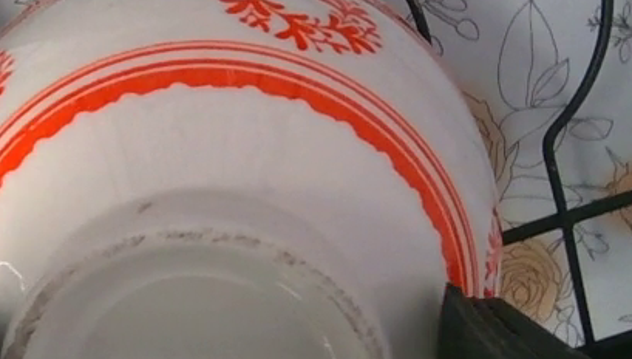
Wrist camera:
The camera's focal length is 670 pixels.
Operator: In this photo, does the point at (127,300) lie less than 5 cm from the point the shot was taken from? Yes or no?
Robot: no
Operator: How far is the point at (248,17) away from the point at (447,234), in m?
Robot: Roughly 0.043 m.
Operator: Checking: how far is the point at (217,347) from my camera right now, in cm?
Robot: Roughly 8.3 cm.
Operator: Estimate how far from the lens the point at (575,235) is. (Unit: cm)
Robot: It's about 18.3 cm away.
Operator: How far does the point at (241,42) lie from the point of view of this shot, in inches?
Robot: Maybe 3.6 in.
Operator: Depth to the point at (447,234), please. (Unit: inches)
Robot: Close to 4.0 in.
